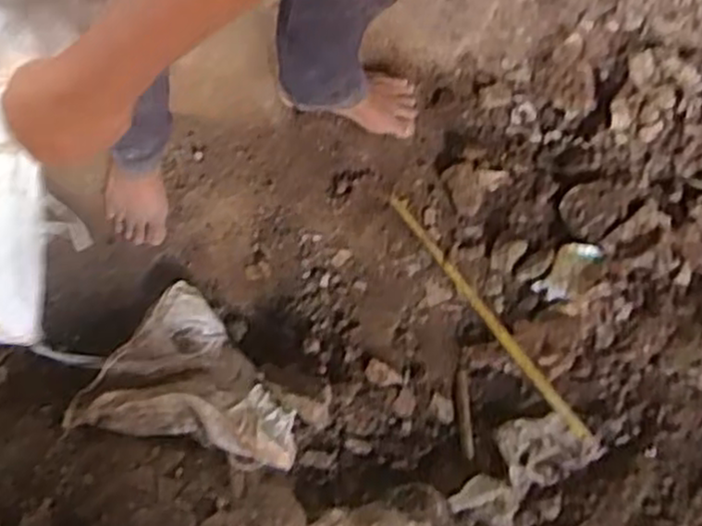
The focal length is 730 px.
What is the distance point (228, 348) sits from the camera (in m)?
1.067

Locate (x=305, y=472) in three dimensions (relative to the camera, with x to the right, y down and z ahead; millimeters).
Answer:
(-67, 287, 1017)

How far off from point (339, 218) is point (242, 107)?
24.5 cm

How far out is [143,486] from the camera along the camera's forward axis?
91.5 centimetres

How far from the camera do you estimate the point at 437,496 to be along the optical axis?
1.032 meters

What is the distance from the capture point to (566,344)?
1138 mm

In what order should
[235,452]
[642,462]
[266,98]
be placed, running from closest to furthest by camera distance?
1. [235,452]
2. [642,462]
3. [266,98]

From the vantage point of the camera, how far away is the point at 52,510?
3.005 ft

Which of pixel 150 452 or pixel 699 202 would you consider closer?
pixel 150 452

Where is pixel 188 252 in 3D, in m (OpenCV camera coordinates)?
(-0.251, -0.016, 1.102)

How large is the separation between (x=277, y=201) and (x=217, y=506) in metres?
0.474

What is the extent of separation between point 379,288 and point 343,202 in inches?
5.69

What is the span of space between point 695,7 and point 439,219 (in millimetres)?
548

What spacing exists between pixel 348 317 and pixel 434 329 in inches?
5.13

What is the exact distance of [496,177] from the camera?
1.219 metres

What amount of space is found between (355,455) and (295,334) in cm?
19.0

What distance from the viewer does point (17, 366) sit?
96.4 cm

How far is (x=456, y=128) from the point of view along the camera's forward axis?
123.5 centimetres

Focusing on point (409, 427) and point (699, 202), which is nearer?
point (409, 427)

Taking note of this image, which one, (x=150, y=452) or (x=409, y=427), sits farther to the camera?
(x=409, y=427)

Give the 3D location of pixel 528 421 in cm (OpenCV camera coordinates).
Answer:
(22.8, 21.6, 109.5)

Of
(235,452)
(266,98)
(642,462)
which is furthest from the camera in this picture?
(266,98)

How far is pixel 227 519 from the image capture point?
92.0 cm
